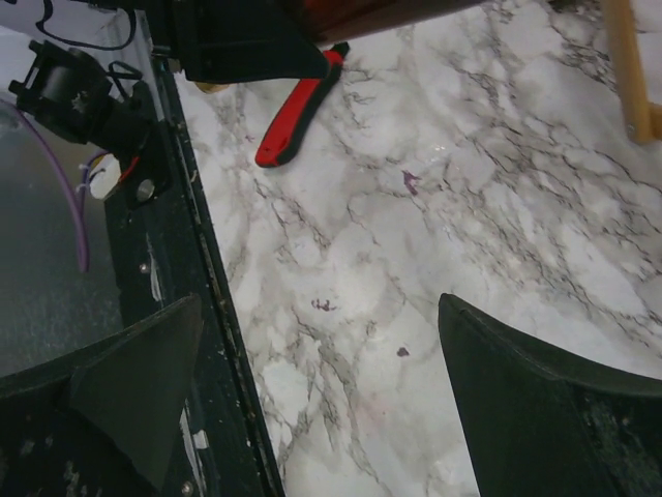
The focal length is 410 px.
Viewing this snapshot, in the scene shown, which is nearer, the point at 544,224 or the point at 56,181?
the point at 544,224

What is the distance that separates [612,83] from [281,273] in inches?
12.48

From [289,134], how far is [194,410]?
289mm

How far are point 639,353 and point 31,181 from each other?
799 mm

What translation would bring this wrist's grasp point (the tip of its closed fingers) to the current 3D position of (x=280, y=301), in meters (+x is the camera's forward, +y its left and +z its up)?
(0.236, 0.045, -0.028)

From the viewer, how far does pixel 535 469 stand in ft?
0.250

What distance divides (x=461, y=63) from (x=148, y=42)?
49.1 cm

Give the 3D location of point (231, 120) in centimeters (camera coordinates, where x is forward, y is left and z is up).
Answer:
(48.3, 12.3, 15.6)

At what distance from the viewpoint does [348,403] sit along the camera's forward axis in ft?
1.086

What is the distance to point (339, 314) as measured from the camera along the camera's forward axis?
1.166 ft

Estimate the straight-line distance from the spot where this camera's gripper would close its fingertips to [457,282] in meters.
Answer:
0.199

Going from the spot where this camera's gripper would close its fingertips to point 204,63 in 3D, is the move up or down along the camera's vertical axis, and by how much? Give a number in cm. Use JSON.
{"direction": "up", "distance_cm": 13.0}

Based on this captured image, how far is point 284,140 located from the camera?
41.3 centimetres

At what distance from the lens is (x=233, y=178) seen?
0.455 m

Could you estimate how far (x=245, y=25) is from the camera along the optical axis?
0.228 meters

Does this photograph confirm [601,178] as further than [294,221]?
No

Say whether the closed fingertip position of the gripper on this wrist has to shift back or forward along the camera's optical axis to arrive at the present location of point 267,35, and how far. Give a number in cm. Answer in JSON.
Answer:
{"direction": "forward", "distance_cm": 8.5}

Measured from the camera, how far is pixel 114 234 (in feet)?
1.690

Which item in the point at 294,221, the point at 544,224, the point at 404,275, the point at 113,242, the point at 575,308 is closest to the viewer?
the point at 575,308

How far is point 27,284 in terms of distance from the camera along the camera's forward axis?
56.9cm

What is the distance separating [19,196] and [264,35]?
623 mm

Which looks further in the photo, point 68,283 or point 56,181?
point 56,181

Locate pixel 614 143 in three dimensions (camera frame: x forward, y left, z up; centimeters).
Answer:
(29.7, -20.8, 8.0)

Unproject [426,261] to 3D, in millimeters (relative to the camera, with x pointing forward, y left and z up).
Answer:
(335, -76, -8)

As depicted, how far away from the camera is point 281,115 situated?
421mm

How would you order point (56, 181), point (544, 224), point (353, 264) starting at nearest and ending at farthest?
point (544, 224) < point (353, 264) < point (56, 181)

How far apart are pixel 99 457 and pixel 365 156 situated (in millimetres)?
341
